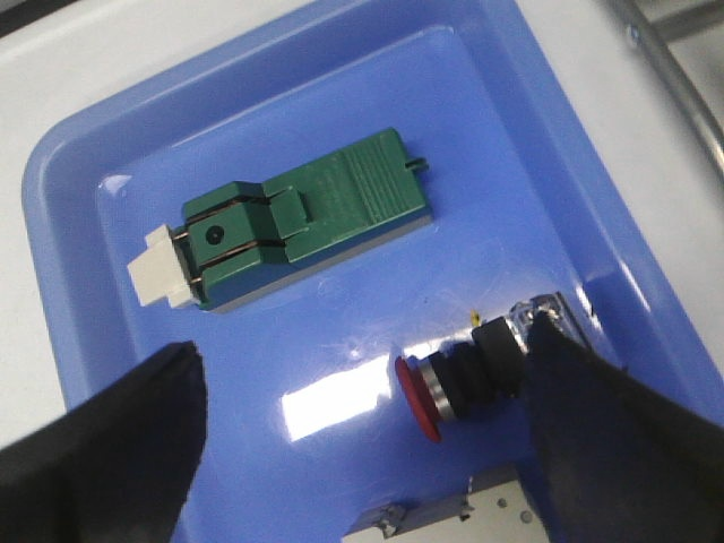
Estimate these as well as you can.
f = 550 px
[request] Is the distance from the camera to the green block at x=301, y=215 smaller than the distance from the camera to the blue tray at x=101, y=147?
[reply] yes
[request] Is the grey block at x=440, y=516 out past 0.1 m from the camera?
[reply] yes
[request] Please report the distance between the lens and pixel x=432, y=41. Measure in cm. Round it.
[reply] ~29 cm
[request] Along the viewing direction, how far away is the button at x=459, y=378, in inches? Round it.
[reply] ~9 in
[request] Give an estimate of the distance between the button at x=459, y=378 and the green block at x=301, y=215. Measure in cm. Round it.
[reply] ~10 cm
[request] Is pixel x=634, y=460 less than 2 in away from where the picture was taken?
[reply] no
